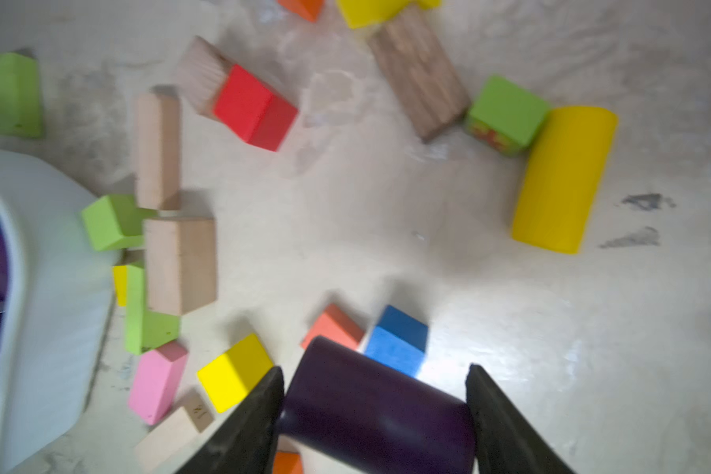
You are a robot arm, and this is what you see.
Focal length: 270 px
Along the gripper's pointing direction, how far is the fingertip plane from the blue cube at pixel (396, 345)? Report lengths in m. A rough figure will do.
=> About 0.04 meters
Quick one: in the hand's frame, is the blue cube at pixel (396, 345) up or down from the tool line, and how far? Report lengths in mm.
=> Down 23 millimeters
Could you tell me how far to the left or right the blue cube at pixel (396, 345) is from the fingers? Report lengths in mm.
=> Right 10 millimeters
